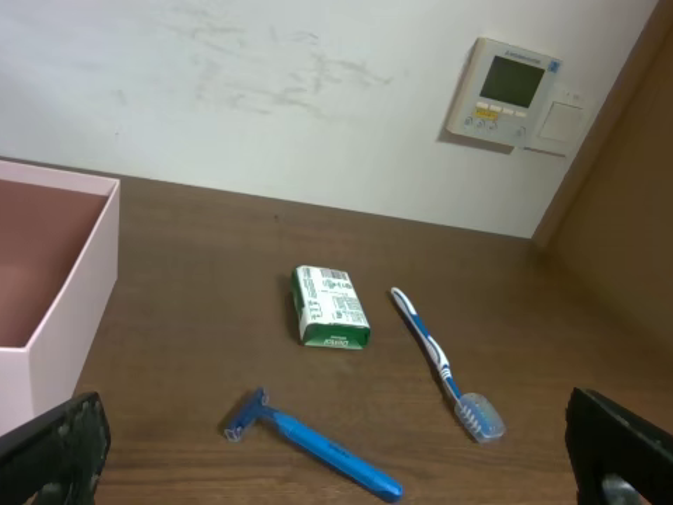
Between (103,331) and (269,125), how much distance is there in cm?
34.7

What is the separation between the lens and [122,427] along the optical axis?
0.272 meters

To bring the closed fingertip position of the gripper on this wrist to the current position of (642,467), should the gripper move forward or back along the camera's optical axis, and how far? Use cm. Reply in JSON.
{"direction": "back", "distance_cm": 2.7}

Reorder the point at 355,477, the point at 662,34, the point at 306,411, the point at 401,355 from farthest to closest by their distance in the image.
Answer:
the point at 662,34, the point at 401,355, the point at 306,411, the point at 355,477

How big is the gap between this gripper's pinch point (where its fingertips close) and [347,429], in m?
0.241

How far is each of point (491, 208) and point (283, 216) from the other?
0.347m

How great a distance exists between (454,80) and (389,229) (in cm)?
21.8

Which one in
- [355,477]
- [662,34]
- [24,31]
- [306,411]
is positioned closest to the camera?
[355,477]

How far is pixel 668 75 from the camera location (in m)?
0.615

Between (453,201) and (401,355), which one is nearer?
(401,355)

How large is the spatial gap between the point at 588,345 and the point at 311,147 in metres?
0.413

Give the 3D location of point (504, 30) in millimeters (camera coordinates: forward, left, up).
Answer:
(589, -217, 288)

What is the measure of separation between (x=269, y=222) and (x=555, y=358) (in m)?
0.357

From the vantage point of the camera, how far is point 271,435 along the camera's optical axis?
0.297 m

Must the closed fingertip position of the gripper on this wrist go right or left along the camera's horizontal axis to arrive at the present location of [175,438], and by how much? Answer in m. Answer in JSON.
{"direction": "left", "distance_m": 0.096}

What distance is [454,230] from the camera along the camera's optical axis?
28.40 inches

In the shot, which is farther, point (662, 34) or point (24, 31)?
point (662, 34)

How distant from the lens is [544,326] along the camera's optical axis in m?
0.530

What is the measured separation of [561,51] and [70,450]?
2.355 feet

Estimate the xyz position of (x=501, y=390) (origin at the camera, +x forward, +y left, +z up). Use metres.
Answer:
(0.404, -0.145, -0.122)

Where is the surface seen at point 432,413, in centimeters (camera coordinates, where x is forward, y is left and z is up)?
(35.7, -7.5, -12.5)

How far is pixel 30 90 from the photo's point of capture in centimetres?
50.3

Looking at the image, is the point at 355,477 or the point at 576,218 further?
the point at 576,218

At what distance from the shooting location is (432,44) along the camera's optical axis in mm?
578

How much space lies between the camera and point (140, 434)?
0.271 m

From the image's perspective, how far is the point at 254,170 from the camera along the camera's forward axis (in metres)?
0.612

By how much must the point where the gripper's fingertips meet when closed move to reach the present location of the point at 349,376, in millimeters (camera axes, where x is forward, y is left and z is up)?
(271, -13, -65)
